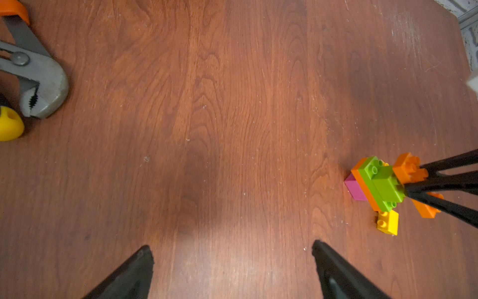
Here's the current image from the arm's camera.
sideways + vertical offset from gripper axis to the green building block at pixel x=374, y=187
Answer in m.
right by 0.188, then down by 0.052
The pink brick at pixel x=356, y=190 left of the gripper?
No.
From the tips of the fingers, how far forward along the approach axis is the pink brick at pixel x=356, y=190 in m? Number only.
0.135
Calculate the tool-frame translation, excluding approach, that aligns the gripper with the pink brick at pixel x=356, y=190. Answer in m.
right by 0.178, then down by 0.068
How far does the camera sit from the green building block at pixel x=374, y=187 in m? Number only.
0.226
